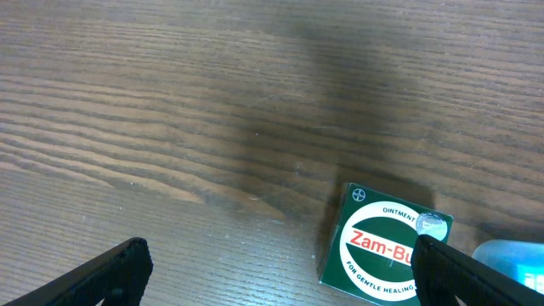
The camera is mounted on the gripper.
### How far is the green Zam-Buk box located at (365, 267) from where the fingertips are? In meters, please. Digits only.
0.088

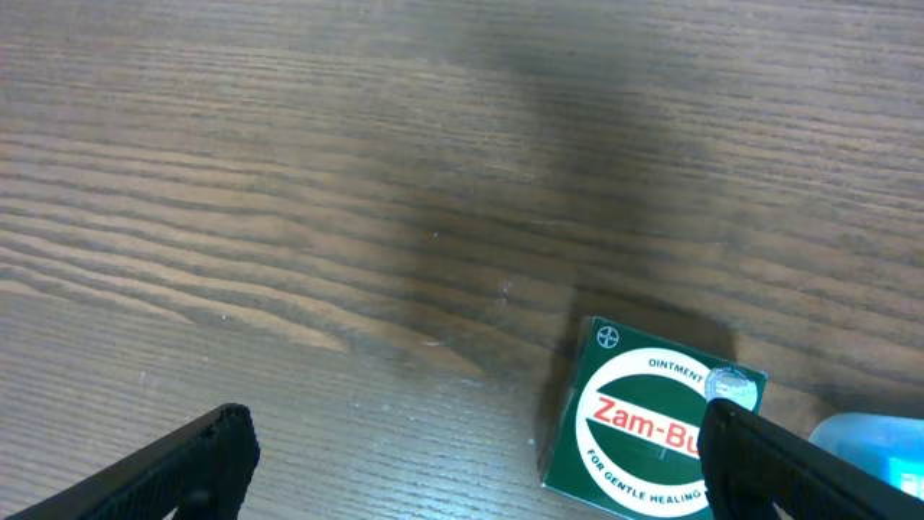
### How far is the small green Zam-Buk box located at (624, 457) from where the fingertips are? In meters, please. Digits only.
0.092

